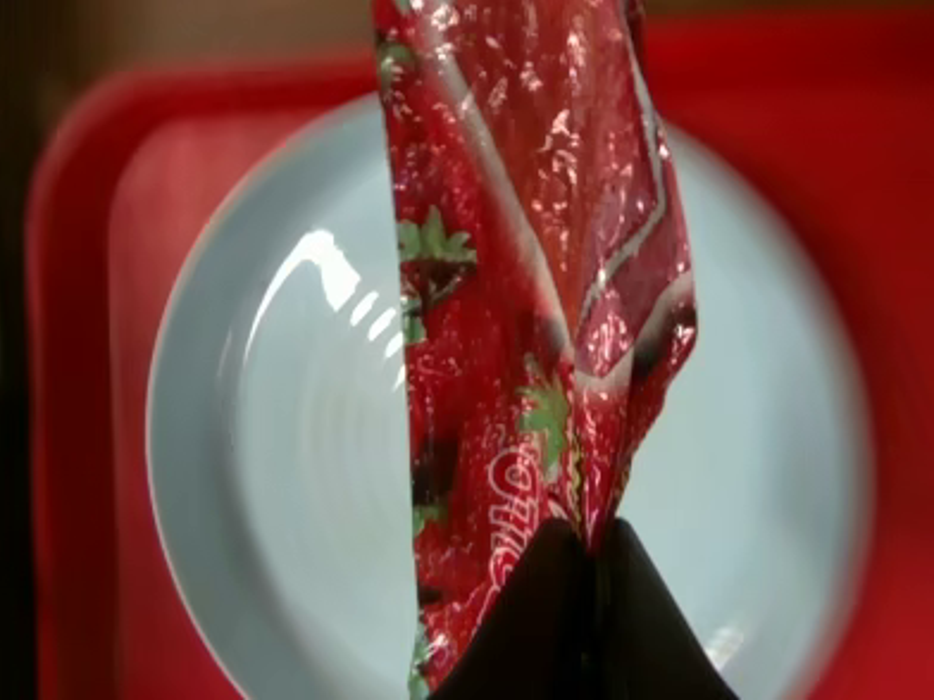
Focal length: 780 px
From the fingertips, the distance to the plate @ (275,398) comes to 153 mm.
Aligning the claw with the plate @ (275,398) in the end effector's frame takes 89 mm left and 54 mm down.
